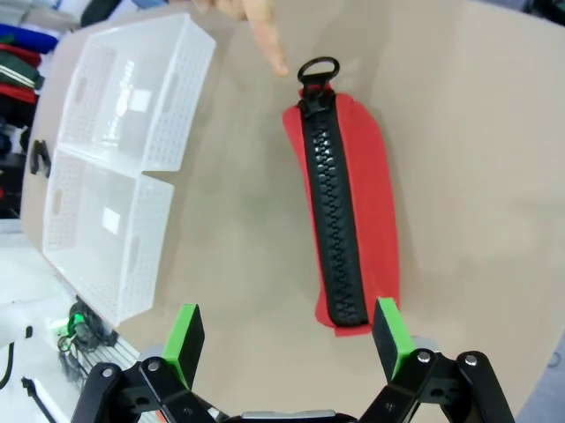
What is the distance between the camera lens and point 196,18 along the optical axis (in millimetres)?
417

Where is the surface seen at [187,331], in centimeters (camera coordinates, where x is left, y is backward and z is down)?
(3.5, -10.9, 4.2)

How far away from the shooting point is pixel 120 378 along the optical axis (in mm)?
81

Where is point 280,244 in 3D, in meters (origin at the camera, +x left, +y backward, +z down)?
(0.003, -0.353, 0.029)

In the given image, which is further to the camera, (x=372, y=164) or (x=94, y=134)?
(x=94, y=134)

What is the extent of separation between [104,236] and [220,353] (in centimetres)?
29.6

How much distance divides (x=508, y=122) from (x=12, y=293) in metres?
2.230

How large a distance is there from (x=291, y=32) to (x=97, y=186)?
425mm

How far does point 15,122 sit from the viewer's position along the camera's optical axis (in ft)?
4.439

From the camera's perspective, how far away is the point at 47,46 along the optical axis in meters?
1.245

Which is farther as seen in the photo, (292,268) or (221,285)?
(221,285)

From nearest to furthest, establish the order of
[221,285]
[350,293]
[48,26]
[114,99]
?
[350,293] → [221,285] → [114,99] → [48,26]

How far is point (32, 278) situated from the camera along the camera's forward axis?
1.514m

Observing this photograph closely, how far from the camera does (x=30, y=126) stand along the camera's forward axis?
4.864 ft

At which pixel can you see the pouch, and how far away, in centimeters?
(350, 220), 22.7 centimeters

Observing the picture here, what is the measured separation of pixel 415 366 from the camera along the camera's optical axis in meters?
0.085

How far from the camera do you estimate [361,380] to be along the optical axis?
30.8 cm

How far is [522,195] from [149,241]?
1.450 feet
